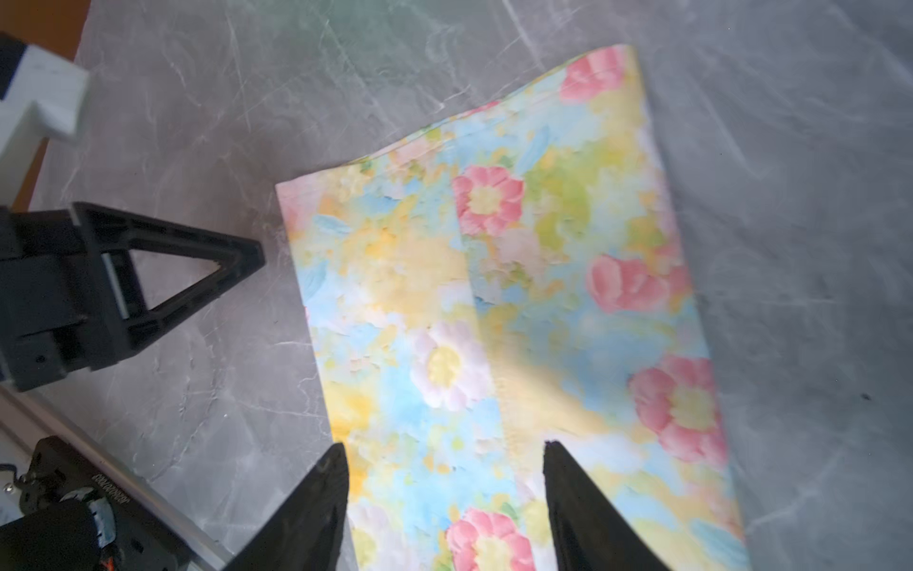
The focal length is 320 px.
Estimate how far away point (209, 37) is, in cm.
29.3
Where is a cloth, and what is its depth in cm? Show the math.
Location: (496, 284)
Edge pixels: (322, 385), (694, 304)
Size in pixels = sqrt((694 - 322)^2 + (385 - 304)^2) = 381 px
Real size ≈ 22.6 cm
Depth = focal length * real size / size in pixels = 320 * 22.6 / 381 = 19.0 cm
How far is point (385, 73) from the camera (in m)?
0.239
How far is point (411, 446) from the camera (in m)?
0.200
